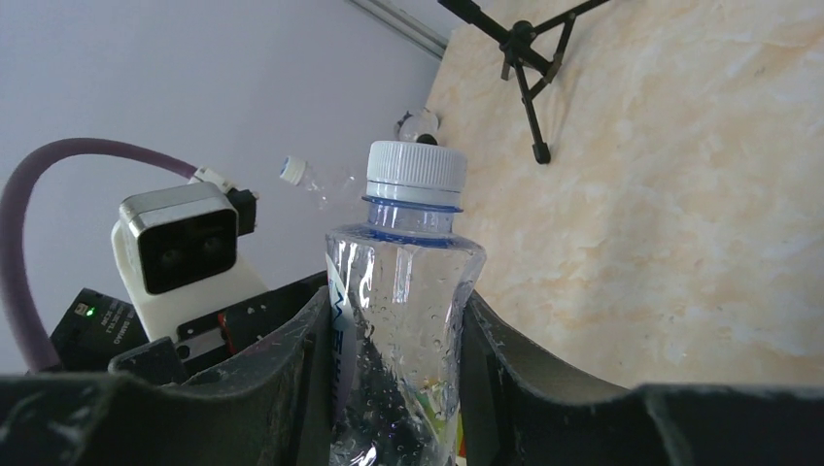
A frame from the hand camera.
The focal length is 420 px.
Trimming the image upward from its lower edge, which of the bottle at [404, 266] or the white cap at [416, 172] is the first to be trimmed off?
the bottle

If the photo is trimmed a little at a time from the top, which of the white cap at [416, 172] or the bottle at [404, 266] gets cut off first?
the white cap

